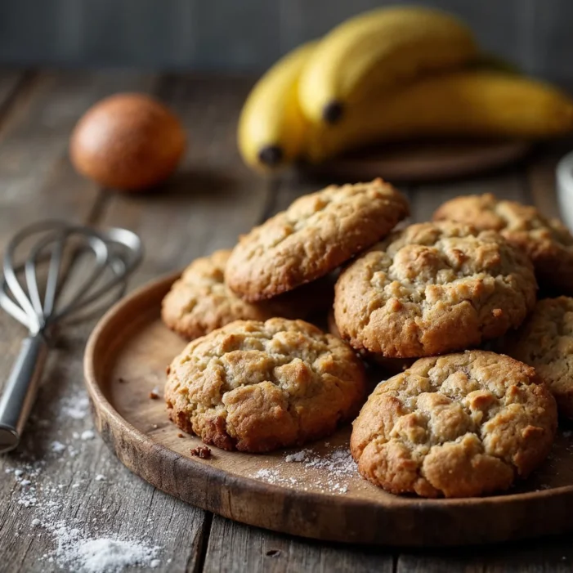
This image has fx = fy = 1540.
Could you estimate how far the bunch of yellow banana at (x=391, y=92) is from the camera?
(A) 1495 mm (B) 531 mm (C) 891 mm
C
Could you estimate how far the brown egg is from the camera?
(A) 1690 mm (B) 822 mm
B
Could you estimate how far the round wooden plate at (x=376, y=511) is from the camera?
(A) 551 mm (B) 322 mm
A
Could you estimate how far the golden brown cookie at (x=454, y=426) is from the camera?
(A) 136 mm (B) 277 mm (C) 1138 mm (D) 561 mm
D
